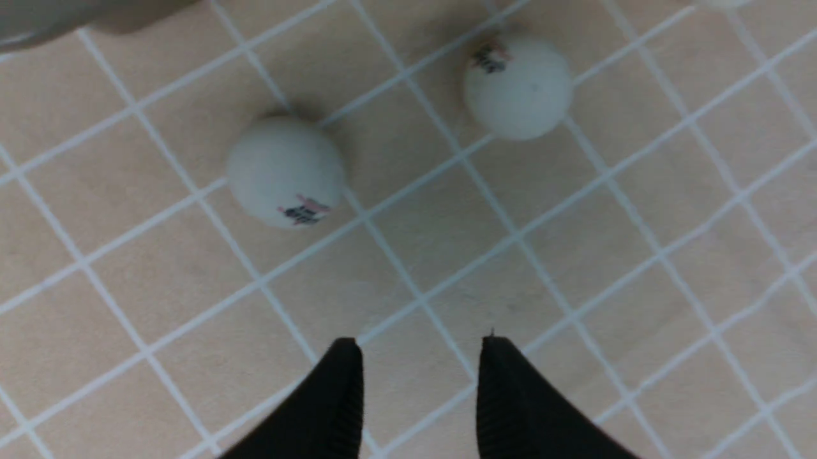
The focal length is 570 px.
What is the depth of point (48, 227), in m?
0.207
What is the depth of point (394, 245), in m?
0.225
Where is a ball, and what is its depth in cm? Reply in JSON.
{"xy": [284, 164], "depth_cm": 18.4}
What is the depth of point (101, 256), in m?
0.209
